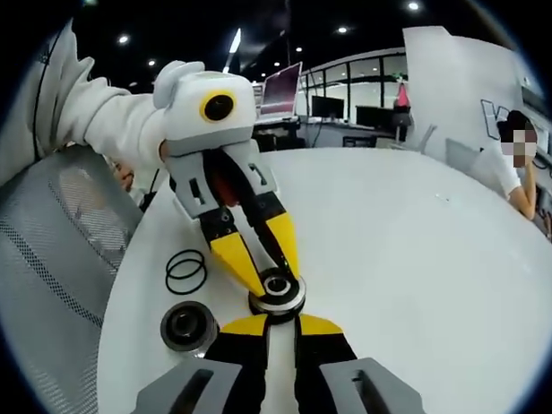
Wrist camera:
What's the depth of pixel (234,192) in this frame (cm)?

17.0 centimeters.

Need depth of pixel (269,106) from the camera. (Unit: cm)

79.8 centimeters.

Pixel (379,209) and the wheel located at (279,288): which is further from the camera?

Pixel (379,209).

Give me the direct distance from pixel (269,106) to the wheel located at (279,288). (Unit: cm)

85.8 centimeters.

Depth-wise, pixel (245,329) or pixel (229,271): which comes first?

Pixel (245,329).

